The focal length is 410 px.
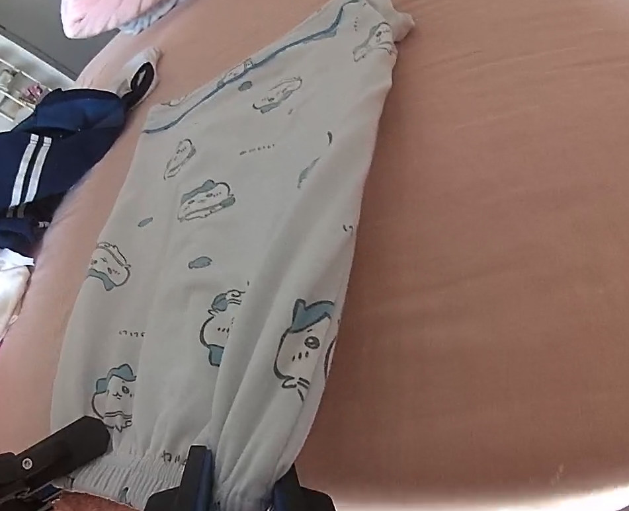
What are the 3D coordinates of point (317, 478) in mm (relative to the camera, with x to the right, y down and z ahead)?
(3, 83, 136)

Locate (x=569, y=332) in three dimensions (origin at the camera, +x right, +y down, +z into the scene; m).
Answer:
(0.088, 0.020, 0.118)

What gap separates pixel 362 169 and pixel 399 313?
6.0 centimetres

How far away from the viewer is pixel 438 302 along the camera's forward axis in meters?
0.150

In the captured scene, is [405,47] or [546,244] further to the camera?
[405,47]

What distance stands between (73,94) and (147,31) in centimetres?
48.0

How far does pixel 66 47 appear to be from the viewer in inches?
89.35

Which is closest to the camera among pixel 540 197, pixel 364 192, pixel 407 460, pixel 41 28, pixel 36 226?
pixel 407 460

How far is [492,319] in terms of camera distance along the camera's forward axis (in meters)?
0.135

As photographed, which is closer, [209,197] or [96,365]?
[96,365]

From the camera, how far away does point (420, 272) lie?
0.160m

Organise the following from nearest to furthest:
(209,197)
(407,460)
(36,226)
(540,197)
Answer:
1. (407,460)
2. (540,197)
3. (209,197)
4. (36,226)

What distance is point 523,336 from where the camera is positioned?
0.127m

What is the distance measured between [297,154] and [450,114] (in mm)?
84

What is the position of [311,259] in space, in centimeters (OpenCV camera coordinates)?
(-0.1, 0.1, 14.6)

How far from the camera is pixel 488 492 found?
0.345ft

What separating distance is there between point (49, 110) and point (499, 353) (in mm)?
592

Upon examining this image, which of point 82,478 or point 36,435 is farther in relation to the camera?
point 36,435

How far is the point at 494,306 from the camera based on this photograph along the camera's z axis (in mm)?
138

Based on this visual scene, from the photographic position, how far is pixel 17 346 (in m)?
0.358

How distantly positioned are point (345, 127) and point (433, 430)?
0.453 ft

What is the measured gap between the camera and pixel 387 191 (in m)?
0.192

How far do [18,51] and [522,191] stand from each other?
3065 millimetres
